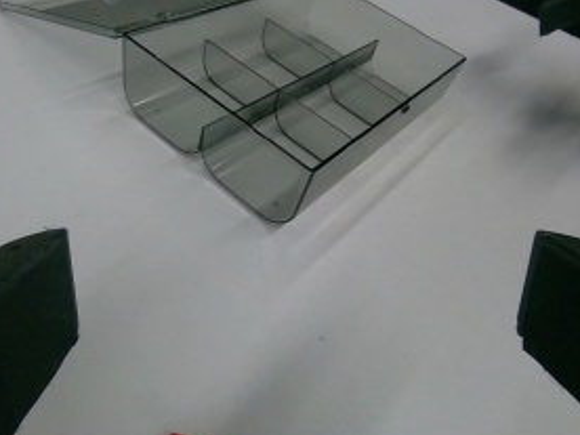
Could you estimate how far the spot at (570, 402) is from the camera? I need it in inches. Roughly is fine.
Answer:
8 in
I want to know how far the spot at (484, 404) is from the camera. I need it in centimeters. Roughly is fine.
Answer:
20 cm
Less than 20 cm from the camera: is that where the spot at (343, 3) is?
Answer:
no
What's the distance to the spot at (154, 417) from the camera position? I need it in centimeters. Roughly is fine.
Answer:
16 cm
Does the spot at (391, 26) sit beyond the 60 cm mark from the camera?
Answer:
no
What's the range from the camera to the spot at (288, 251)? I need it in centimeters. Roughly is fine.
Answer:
22 cm
